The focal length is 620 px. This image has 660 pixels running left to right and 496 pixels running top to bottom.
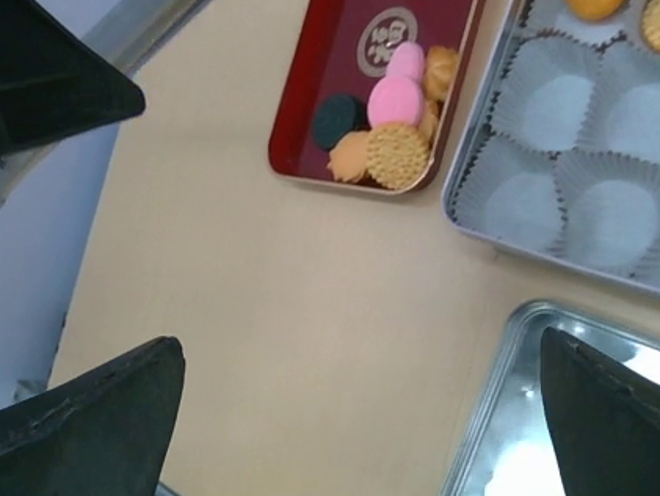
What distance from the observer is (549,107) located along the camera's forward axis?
367 mm

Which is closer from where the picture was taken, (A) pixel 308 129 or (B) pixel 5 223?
(A) pixel 308 129

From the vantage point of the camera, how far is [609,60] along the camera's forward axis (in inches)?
12.73

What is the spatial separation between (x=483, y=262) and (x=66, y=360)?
503 millimetres

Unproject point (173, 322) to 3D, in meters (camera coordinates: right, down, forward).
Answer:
(-0.143, 0.069, 0.580)

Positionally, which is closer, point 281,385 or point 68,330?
point 281,385

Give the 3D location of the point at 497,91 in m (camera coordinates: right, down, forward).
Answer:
(0.098, -0.091, 0.359)

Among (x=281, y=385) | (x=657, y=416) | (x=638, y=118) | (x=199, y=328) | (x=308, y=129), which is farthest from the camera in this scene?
(x=199, y=328)

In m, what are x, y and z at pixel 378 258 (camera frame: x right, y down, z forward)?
(0.035, 0.007, 0.439)

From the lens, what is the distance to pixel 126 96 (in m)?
0.282

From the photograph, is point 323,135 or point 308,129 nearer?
point 323,135

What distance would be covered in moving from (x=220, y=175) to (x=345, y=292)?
0.647 feet

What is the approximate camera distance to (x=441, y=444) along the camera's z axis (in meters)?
0.374

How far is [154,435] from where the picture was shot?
132 mm

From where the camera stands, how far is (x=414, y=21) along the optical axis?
462 mm

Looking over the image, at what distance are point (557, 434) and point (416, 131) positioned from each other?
29.7cm

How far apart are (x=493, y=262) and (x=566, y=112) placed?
10.0 centimetres

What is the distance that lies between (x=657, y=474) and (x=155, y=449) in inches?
3.82

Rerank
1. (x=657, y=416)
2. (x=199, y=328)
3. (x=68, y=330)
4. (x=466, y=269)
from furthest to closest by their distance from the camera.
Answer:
1. (x=68, y=330)
2. (x=199, y=328)
3. (x=466, y=269)
4. (x=657, y=416)

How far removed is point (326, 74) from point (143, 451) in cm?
43.0

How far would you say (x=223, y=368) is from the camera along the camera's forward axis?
521 mm

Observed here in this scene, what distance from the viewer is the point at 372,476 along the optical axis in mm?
402

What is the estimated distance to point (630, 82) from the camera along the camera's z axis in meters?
0.331
